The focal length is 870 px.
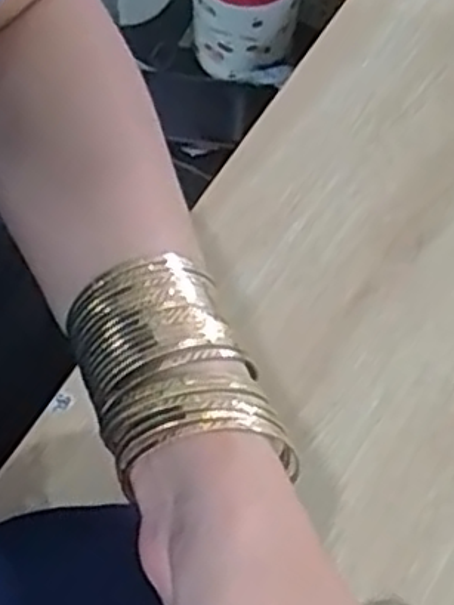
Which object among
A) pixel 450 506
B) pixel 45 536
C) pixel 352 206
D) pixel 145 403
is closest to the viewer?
pixel 145 403

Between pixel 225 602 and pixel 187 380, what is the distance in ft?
0.213

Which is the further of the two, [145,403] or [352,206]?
[352,206]

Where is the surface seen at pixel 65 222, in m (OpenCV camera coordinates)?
(-0.054, -0.027, 0.290)

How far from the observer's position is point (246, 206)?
0.414 meters

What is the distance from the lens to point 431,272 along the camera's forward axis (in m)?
0.406

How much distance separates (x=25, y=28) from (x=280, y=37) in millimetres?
545

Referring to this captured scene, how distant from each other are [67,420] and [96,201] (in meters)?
0.122

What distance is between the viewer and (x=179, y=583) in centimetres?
22.3

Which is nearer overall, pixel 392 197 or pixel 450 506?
pixel 450 506

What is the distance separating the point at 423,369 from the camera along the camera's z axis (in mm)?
385

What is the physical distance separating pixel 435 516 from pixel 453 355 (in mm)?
71

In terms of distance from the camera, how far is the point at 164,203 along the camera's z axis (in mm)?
298

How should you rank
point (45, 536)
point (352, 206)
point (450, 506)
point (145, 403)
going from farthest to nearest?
point (352, 206) > point (450, 506) > point (45, 536) > point (145, 403)

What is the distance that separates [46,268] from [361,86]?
220 millimetres

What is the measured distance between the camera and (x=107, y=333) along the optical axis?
0.886 feet

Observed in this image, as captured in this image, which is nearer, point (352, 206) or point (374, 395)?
point (374, 395)

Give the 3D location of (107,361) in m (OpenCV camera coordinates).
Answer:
(-0.037, 0.018, 0.267)

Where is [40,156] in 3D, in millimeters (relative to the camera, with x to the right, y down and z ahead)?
(-65, -51, 300)

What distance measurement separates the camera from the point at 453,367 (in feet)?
1.264

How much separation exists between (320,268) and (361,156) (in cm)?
6.6

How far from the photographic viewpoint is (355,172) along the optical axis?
0.426m

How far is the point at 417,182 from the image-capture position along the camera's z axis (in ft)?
1.393
